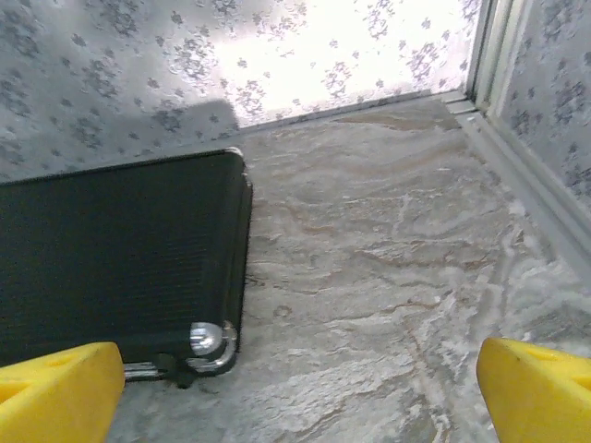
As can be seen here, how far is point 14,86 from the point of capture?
1.432 feet

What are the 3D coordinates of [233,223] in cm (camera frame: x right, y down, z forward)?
(-5.3, 0.2, 29.9)

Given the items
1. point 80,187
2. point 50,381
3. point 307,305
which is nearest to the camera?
point 50,381

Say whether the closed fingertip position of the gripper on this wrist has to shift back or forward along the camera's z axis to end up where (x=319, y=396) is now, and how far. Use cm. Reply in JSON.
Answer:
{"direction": "forward", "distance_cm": 15.6}

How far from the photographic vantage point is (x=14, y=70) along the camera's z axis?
16.73 inches

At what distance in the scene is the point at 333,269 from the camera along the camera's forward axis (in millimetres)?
319

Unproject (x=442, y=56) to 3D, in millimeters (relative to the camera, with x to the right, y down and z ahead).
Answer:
(194, -220, 475)

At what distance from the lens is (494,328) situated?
261mm

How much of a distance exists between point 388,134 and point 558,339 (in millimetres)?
276

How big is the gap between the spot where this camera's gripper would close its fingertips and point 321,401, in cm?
17.8

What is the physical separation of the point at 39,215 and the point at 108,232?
89mm

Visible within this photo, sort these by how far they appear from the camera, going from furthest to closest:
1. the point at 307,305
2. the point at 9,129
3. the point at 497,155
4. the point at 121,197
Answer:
the point at 9,129 → the point at 497,155 → the point at 121,197 → the point at 307,305

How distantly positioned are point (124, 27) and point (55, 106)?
0.145 m

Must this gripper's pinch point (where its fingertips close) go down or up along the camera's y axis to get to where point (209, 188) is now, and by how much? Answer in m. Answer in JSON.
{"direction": "up", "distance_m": 0.065}

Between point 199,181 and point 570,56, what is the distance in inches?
15.37

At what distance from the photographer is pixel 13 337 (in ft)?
0.800

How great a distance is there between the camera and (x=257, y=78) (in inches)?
18.36

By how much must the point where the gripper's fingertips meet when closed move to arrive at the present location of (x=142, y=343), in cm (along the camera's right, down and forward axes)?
(-9.9, 4.2, 13.4)

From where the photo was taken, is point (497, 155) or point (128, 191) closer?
point (128, 191)

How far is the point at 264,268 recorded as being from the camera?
0.331m

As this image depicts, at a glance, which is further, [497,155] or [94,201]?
[497,155]

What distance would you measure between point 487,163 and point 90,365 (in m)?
0.396

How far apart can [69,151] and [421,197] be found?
18.70 inches

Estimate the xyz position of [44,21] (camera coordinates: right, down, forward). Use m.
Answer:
(-0.278, -0.221, 0.394)

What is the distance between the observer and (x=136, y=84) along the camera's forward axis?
45.3 centimetres

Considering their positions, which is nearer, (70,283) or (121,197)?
(70,283)

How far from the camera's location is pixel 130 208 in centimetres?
31.8
